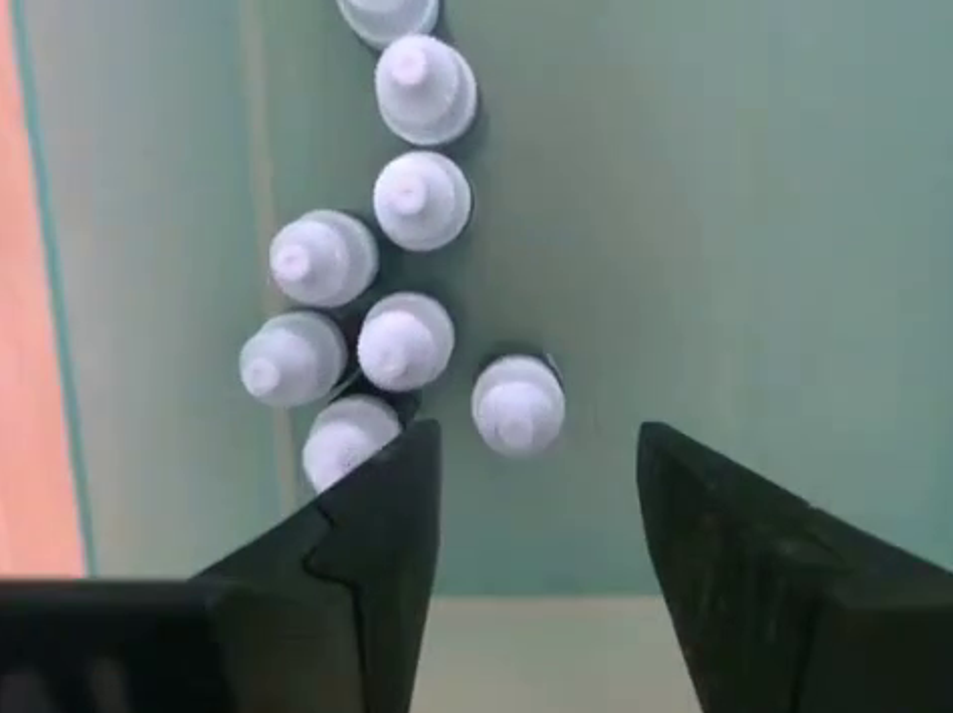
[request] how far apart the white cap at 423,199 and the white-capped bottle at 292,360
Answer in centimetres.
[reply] 3.5 centimetres
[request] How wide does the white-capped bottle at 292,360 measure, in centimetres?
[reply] 1.9 centimetres
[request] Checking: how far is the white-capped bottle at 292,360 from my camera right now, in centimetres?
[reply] 11.2 centimetres
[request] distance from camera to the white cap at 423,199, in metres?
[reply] 0.110 metres
